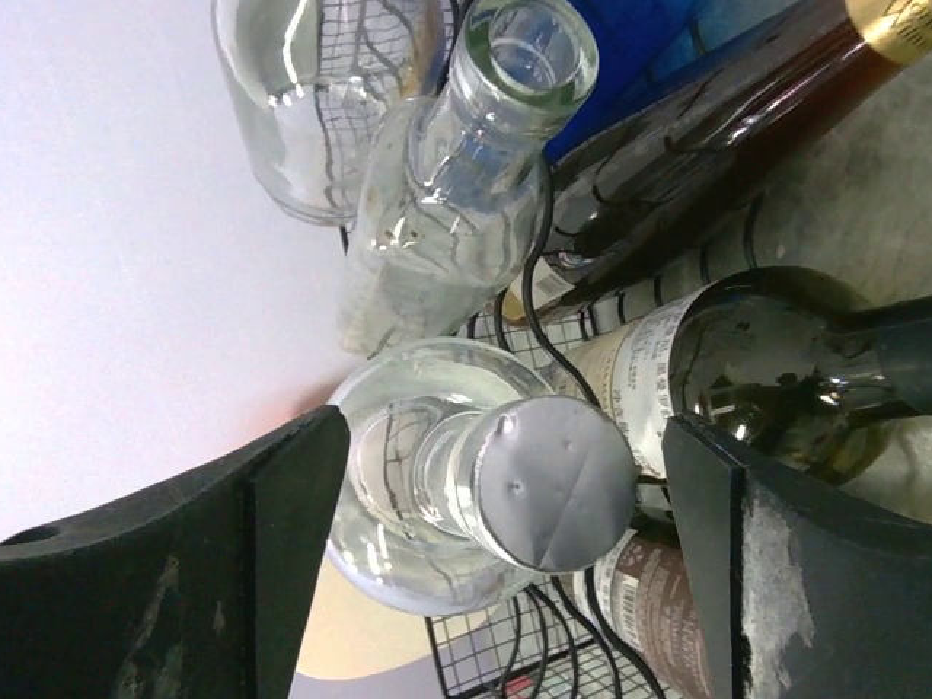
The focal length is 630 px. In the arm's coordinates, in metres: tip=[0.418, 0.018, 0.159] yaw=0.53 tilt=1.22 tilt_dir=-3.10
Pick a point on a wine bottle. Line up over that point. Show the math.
Wine bottle: at (765, 357)
Going straight down, the gripper lands at: (769, 369)
Offset right in the picture ≈ -0.002 m
Offset up in the picture ≈ 0.002 m
Picture right, in the arm's axes = (cos(yaw), sin(yaw)) = (cos(0.53), sin(0.53)) = (0.863, 0.506)
Picture up, in the arm's axes = (-sin(yaw), cos(yaw)) = (-0.506, 0.863)
Move = offset right * picture right + offset up * picture up = -0.002 * (0.863, 0.506) + 0.002 * (-0.506, 0.863) = (-0.003, 0.001) m
New position = tip + move = (0.418, 0.018) + (-0.003, 0.001) = (0.415, 0.019) m
Distance to move = sqrt((-0.003)^2 + 0.001^2) = 0.003 m
Lined up already (within 0.02 m)? 0.003 < 0.02, so yes
